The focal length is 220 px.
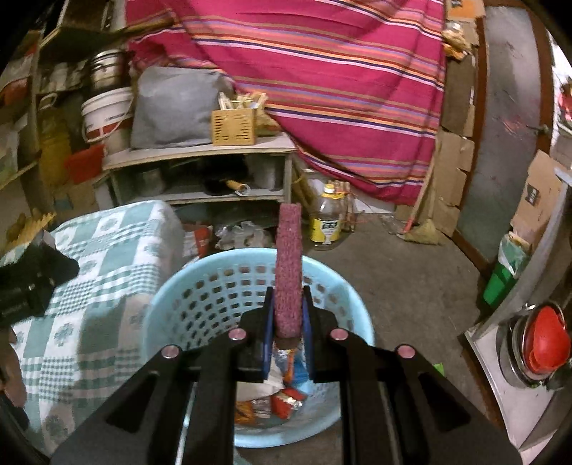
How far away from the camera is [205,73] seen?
603 millimetres

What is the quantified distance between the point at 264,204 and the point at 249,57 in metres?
0.734

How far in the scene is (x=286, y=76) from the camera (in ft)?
2.713

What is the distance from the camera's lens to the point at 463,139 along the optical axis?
3.209 feet

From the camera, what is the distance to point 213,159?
956 millimetres

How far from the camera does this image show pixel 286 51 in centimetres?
76.3

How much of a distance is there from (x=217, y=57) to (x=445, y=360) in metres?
1.630

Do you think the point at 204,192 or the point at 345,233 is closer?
the point at 204,192

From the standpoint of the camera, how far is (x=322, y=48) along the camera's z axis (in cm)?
76.9

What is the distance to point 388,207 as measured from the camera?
1.423m

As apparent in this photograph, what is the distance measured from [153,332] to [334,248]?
3.419ft

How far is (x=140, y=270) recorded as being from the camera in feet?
0.918

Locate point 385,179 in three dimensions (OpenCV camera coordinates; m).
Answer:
(0.598, -0.335, 1.205)

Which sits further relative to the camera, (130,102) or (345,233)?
(345,233)

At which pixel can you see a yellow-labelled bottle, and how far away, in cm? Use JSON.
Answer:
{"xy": [325, 222], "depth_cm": 104.3}

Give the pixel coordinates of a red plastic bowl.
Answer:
(543, 343)

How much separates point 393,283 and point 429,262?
342 mm

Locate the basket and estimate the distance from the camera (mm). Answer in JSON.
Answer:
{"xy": [200, 300], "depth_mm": 287}

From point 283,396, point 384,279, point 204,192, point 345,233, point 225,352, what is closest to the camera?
point 225,352

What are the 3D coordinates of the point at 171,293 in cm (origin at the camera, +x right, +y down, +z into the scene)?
(-14.1, 7.1, 23.6)
